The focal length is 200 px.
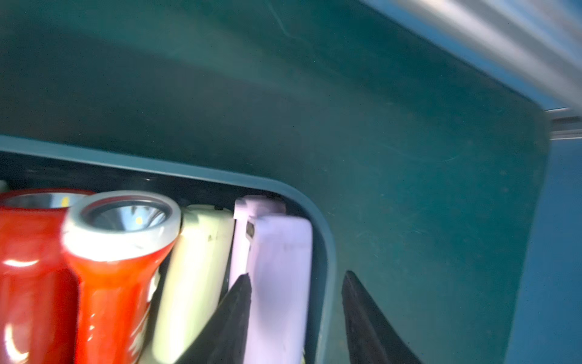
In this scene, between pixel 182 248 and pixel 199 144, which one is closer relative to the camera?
pixel 182 248

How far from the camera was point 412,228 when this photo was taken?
0.221 meters

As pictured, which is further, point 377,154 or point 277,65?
point 377,154

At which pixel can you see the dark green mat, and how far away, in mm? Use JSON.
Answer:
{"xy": [409, 157], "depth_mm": 215}

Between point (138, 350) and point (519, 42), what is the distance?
0.396m

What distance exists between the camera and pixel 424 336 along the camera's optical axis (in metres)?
0.234

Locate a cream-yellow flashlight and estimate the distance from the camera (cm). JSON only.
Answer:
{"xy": [195, 268], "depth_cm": 13.5}

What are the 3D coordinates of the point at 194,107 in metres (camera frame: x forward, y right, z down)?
(0.157, -0.074, -0.049)

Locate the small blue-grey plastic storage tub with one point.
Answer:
(157, 166)

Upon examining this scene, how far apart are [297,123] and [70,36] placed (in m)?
0.166

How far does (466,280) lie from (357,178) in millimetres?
197

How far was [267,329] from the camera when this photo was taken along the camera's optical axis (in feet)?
0.337

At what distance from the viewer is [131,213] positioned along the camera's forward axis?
0.352 feet

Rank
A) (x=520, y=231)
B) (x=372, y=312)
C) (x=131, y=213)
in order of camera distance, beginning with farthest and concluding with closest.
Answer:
1. (x=520, y=231)
2. (x=131, y=213)
3. (x=372, y=312)

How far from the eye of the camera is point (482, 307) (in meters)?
0.260

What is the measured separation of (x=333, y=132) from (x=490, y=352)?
1.140 ft

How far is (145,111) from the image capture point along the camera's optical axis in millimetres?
149

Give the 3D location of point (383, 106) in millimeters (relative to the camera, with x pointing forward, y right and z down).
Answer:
(204, 94, -64)

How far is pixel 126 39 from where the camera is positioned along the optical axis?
0.144 meters

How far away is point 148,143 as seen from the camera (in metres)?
0.150
